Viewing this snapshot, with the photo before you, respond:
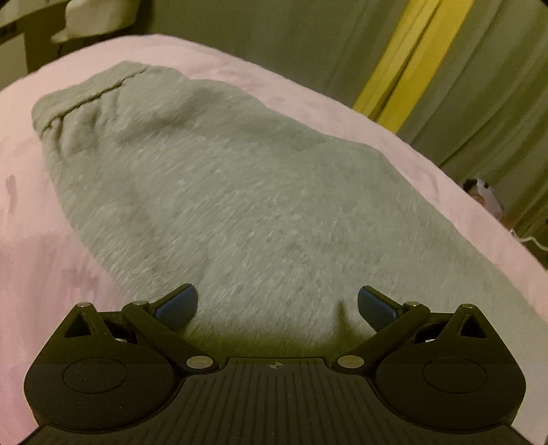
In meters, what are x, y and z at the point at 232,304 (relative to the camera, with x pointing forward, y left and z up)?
(0.156, 0.027, -0.046)

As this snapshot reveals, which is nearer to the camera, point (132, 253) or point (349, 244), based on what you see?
point (132, 253)

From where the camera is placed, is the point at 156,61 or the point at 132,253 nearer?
the point at 132,253

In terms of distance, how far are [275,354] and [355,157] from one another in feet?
0.711

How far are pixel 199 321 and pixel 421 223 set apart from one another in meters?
0.243

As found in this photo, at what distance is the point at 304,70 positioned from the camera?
0.921 meters

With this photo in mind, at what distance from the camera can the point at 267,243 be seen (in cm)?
18.7

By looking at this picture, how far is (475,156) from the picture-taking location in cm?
85.2

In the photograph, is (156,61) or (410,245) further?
(156,61)

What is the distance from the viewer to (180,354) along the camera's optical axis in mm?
65

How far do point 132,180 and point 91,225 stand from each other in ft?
0.198

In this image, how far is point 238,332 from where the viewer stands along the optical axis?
0.484 feet

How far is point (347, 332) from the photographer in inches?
6.71

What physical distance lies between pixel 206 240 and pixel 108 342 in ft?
0.399

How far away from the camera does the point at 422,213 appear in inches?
10.26

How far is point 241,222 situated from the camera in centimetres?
19.3

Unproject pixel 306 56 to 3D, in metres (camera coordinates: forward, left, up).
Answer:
(0.871, -0.127, 0.713)
